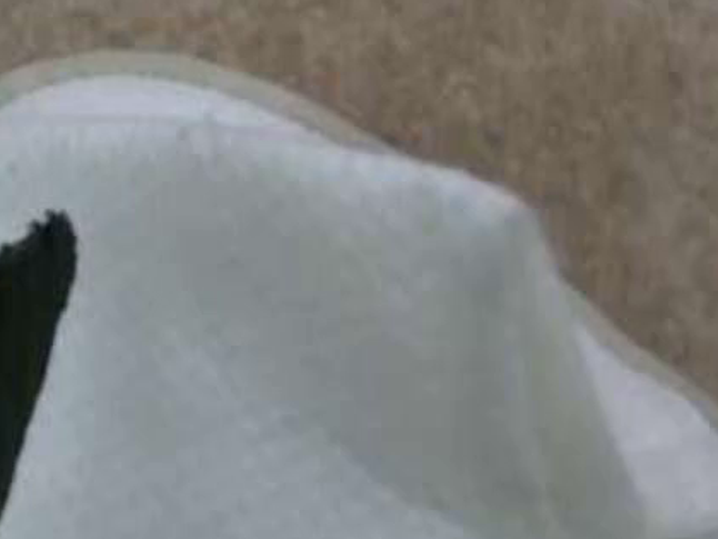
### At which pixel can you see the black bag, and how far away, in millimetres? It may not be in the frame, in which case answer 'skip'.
skip

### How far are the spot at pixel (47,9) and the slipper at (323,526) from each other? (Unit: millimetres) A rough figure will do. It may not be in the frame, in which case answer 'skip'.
149

